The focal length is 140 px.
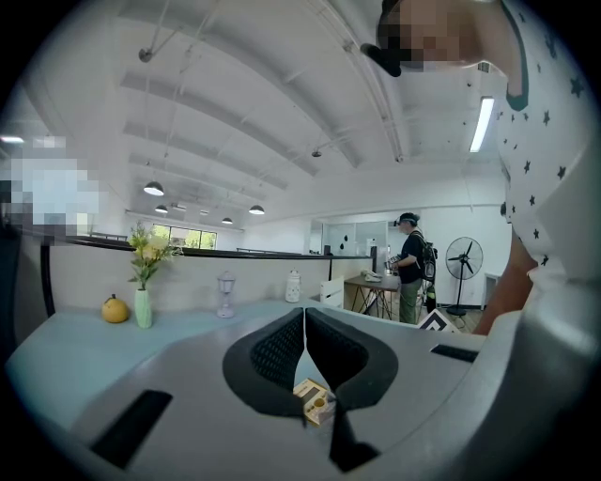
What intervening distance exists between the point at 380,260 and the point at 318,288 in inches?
163.59

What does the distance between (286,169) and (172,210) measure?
15.541 ft

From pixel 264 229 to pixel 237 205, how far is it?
169.9 cm

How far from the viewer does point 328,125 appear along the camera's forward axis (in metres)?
2.468

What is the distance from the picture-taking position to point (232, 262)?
25.69 inches

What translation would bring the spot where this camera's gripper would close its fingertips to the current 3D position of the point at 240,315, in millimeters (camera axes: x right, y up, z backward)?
(-266, -274, -428)

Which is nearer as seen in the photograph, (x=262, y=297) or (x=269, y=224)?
(x=262, y=297)

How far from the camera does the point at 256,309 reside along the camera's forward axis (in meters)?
0.621

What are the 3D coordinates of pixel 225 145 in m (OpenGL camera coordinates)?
(-2.001, 2.493, -3.103)

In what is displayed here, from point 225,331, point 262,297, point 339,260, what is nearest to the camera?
point 225,331

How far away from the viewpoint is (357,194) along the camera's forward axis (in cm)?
370.5

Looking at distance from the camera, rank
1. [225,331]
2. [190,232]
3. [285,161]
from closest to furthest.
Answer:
[225,331], [285,161], [190,232]

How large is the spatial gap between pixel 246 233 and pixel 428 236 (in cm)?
622.7

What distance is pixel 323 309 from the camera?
70.2cm

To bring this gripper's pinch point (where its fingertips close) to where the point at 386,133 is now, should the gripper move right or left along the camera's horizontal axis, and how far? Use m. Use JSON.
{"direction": "right", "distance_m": 1.615}

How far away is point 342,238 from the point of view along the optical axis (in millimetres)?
5430

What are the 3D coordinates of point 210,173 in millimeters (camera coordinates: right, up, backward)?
(-3115, 2263, -4151)

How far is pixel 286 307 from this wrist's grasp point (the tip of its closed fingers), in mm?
664

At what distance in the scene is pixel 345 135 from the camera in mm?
2541

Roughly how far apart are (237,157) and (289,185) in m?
2.221

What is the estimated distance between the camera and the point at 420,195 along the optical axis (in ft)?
8.683

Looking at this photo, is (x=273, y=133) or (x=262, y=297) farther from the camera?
(x=273, y=133)

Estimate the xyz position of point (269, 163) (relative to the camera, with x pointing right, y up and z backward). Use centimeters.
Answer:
(-100.2, 233.6, -405.7)

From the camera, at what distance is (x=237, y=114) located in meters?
2.293

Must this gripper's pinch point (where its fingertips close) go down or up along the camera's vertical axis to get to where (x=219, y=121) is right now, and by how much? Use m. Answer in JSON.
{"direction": "up", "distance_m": 2.642}

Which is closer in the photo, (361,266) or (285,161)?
(361,266)

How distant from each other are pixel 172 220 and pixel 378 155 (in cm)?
701.8
